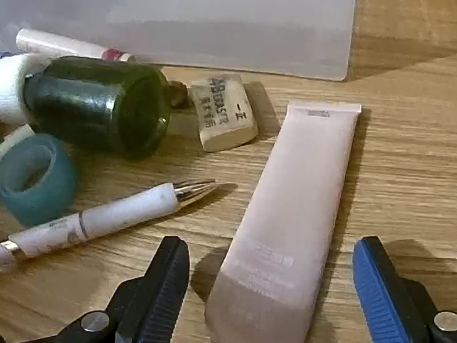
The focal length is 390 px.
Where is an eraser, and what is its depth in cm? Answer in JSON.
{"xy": [228, 112], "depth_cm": 16.6}
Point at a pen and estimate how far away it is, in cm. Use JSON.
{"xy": [100, 225], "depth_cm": 13.4}
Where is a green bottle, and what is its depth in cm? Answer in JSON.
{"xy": [100, 112], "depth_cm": 14.1}
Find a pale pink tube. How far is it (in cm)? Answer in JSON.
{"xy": [288, 244], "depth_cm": 12.4}
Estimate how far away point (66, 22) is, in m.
0.20
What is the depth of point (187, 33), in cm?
18.8
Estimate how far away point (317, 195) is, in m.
0.14
